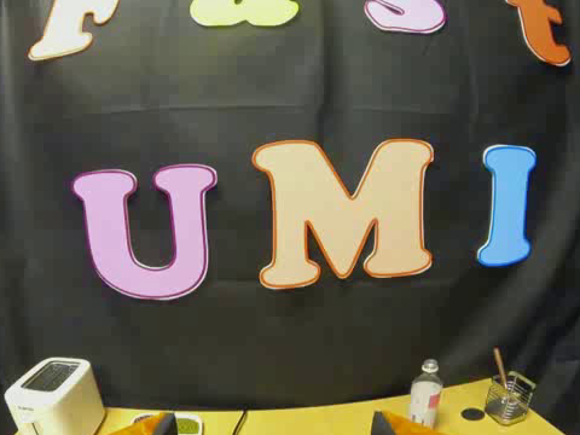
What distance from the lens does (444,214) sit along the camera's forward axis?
0.754m

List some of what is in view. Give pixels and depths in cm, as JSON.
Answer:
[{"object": "small bottle", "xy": [425, 393], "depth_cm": 60.2}, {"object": "white toaster", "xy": [54, 402], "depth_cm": 49.8}]

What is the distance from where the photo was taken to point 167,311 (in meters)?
0.725

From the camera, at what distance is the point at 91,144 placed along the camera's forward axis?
70.5 centimetres

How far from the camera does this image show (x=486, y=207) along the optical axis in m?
0.762

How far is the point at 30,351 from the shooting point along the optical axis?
679 mm

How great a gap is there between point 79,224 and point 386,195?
24.39 inches

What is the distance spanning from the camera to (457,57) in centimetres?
76.6

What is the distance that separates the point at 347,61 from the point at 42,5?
0.797 m

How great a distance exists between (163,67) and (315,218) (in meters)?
0.471

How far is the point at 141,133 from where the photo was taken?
28.01 inches

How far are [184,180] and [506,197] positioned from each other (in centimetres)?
68.3

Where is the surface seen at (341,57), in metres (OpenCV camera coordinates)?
(0.109, -0.382, 0.744)

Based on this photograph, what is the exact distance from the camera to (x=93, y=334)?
71.0 centimetres

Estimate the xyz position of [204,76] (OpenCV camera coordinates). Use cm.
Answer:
(-16.7, -32.5, 72.0)
